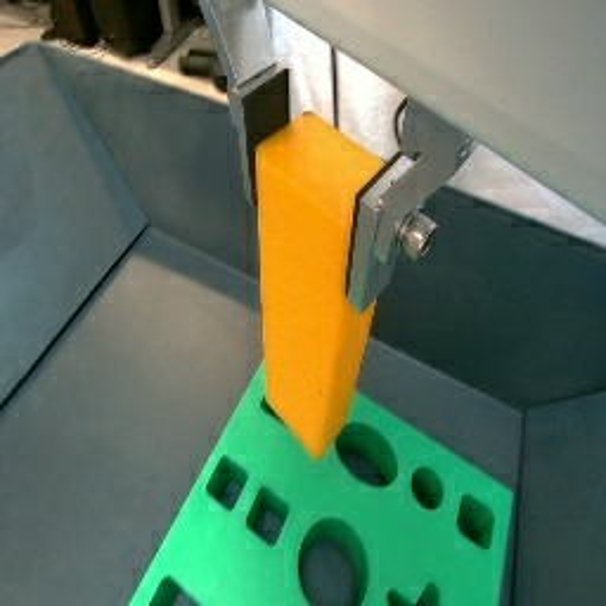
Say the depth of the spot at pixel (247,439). Approx. 31.9 centimetres
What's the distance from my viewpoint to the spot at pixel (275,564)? Approx. 27.3 centimetres
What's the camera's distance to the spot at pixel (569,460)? Approx. 32.9 centimetres
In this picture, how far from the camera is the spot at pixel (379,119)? Approx. 42.4 centimetres
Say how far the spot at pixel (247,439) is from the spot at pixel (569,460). Approx. 28.9 centimetres
